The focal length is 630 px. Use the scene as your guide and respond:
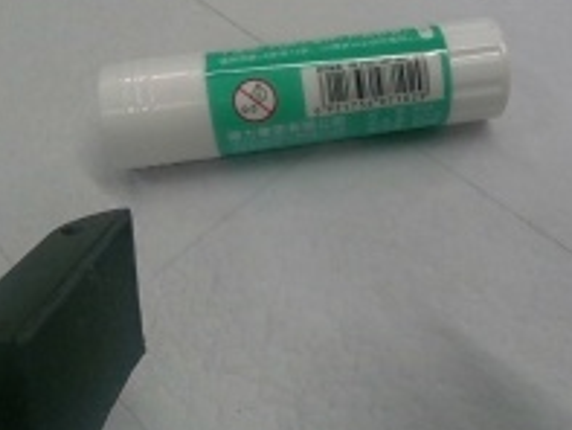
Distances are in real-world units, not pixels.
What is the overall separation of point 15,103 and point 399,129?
0.357ft

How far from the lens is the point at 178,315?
140 millimetres

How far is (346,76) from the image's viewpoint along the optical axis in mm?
146

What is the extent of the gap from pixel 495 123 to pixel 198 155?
77 millimetres

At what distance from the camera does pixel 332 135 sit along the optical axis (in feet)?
0.50

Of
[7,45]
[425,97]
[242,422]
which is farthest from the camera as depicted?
[7,45]

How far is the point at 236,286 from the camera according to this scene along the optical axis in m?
0.14

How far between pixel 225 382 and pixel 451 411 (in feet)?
0.15

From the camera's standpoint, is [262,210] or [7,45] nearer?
[262,210]

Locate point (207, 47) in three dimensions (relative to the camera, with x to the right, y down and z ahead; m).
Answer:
(-0.023, -0.050, 0.190)

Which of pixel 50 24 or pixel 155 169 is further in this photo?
pixel 50 24

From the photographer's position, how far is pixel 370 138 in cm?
16.4

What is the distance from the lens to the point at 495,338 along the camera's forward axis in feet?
0.43

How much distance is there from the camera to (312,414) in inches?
4.95

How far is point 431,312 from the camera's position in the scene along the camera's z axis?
136mm

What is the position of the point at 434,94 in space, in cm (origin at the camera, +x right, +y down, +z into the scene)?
(3.5, -2.8, 14.7)

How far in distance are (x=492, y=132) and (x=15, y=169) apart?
0.409 feet
